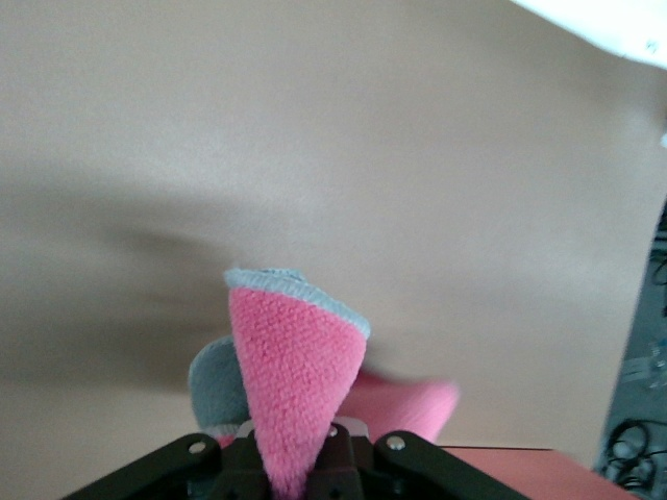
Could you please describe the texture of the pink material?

Soft, fluffy and looped

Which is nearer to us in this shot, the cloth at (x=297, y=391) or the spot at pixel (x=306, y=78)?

cloth at (x=297, y=391)

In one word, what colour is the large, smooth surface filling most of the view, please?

Beige

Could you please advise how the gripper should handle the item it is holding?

Please keep a firm pinch on the soft fabric and move it slowly so it doesn't slip or snag.

